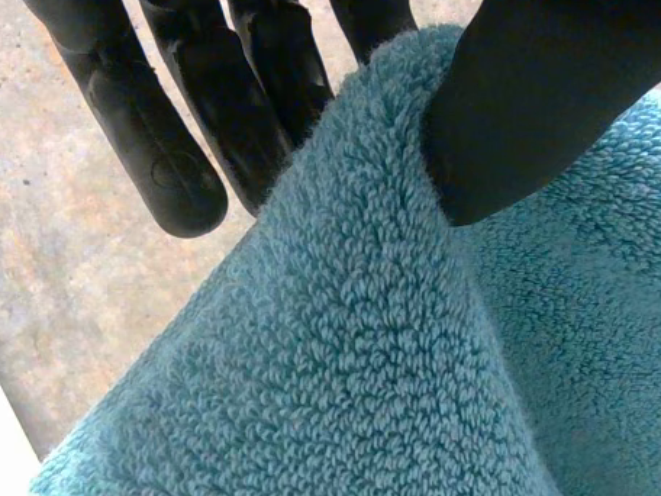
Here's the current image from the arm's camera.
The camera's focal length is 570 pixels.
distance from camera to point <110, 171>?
That's 673 millimeters.
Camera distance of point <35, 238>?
664 millimeters from the camera.
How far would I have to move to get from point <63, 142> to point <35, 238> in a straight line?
Close to 116 millimeters.
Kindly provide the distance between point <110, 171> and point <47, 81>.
Approximately 130 millimeters.
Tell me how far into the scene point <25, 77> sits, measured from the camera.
About 664 millimeters from the camera.
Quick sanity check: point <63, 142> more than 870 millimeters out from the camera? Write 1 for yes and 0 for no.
0
